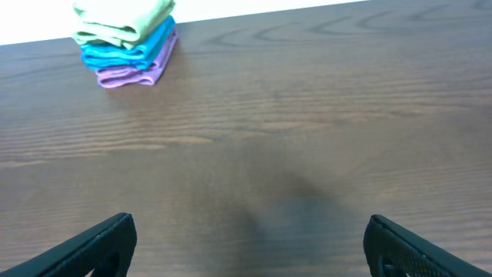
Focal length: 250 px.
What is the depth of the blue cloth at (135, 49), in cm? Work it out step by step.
Real span ≈ 13.0 cm
Edge pixels: (87, 65), (164, 40)
Span in the image = sqrt((164 - 87)^2 + (65 - 40)^2) = 81 px
Distance = focal length * real span / span in the image = 250 * 13.0 / 81 = 40.1 cm
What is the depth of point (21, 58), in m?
0.50
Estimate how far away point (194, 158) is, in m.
0.31
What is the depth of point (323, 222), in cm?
25.1
